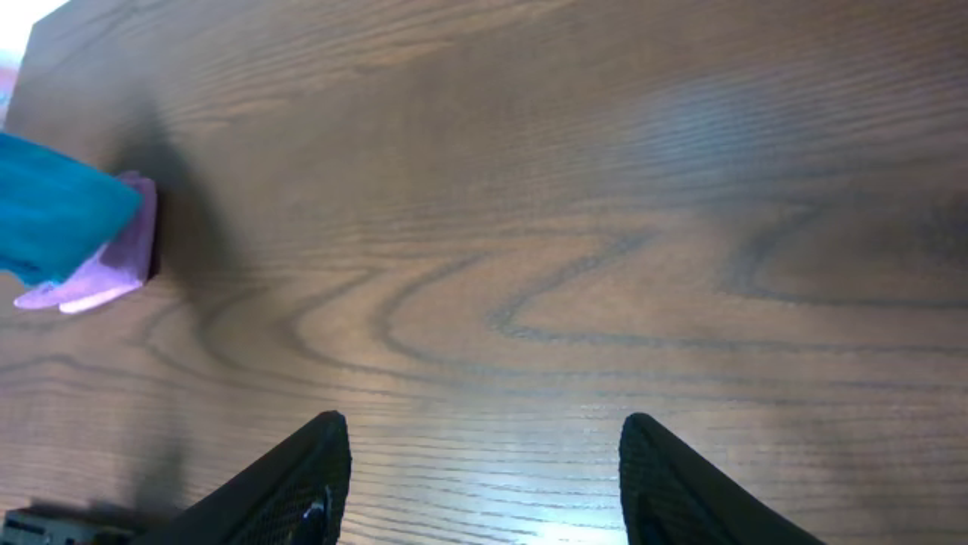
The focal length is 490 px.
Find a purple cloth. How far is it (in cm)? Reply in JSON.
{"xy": [109, 277], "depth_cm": 48.2}
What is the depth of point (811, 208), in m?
0.251
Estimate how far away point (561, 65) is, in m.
0.337
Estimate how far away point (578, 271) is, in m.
0.299
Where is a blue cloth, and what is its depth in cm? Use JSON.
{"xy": [68, 206], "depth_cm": 44.3}
